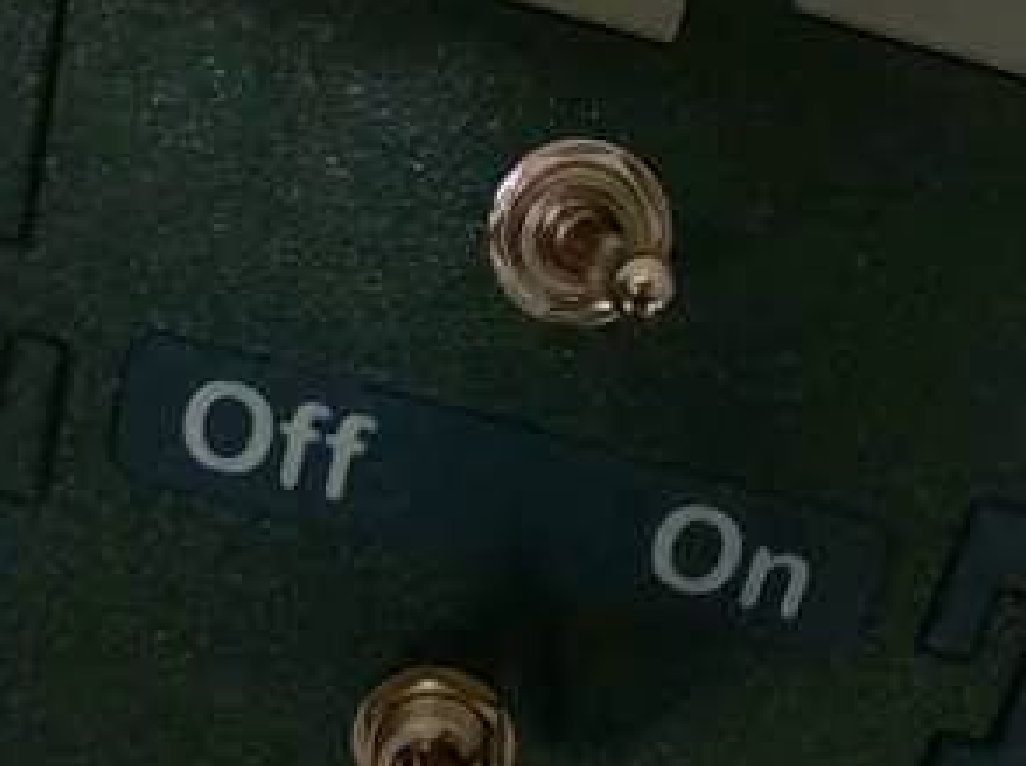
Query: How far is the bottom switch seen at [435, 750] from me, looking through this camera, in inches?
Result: About 6.0 inches.
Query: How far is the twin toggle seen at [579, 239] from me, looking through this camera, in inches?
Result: About 5.4 inches.
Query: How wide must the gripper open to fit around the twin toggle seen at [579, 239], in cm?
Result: 1.7 centimeters or so.
